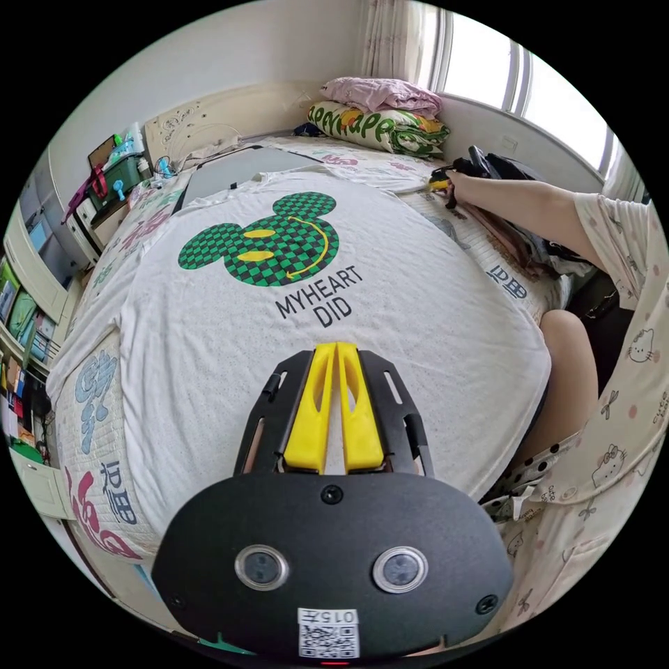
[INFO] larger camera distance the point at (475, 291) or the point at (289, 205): the point at (289, 205)
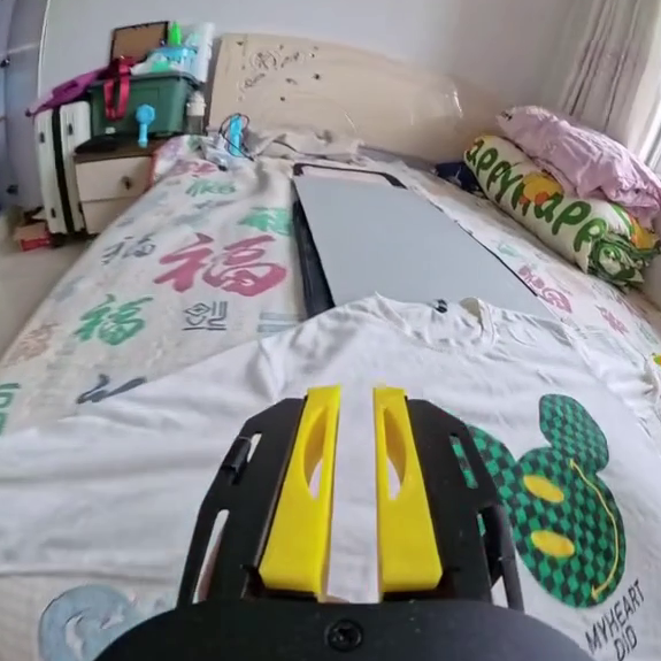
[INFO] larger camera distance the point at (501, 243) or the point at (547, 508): the point at (501, 243)
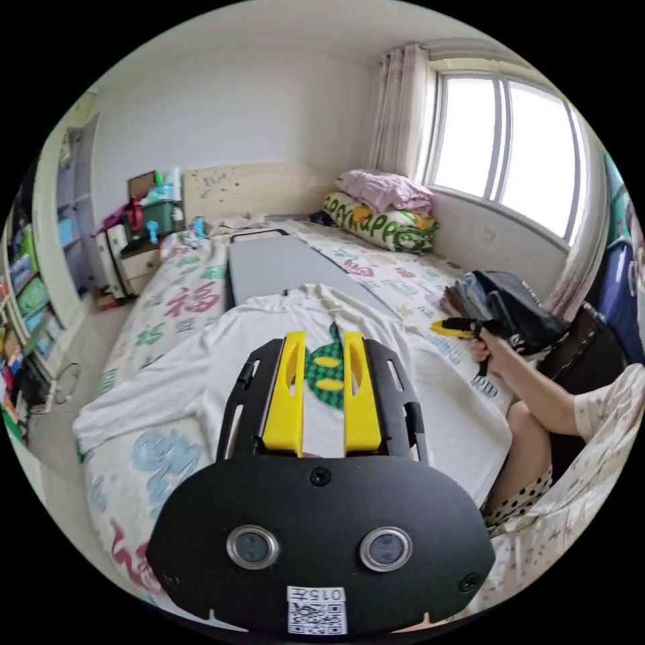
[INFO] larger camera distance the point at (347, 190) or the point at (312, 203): the point at (312, 203)
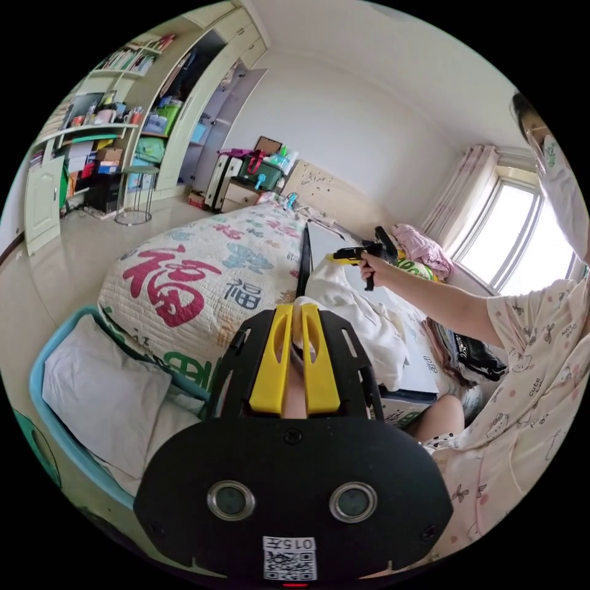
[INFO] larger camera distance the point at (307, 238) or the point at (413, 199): the point at (413, 199)
